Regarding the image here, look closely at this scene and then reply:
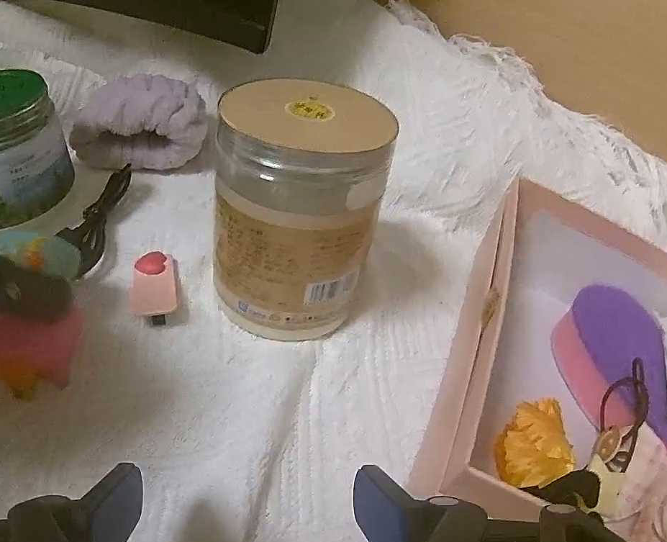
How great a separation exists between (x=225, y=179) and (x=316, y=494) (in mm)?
127

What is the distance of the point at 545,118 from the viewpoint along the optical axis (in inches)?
12.91

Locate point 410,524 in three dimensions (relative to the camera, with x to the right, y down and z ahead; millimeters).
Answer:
(15, 45, 89)

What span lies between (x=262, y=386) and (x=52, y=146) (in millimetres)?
168

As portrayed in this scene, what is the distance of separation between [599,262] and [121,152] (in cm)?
29.4

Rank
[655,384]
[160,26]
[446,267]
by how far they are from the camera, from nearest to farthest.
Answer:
[655,384] < [446,267] < [160,26]

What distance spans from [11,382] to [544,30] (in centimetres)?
39.0

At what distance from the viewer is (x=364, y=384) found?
0.24 metres

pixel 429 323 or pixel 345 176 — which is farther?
pixel 429 323

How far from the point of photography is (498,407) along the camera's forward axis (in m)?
0.24

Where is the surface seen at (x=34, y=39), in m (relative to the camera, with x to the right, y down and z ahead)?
(-0.250, -0.216, 0.390)

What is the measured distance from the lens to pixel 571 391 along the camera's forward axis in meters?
0.26

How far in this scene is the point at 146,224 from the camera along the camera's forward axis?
0.941 ft

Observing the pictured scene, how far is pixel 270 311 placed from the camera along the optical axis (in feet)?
0.77

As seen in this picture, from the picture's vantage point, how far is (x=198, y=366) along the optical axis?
0.22 metres

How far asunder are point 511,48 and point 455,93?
78 millimetres

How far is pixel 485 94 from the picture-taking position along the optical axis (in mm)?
326

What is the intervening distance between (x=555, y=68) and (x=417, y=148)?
5.13 inches

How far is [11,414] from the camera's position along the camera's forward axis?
184 millimetres

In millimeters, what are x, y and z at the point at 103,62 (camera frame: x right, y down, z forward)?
(-179, -177, 388)

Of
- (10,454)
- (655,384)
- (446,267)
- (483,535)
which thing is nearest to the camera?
(483,535)

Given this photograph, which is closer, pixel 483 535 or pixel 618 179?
pixel 483 535

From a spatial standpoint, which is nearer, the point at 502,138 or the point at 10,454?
the point at 10,454
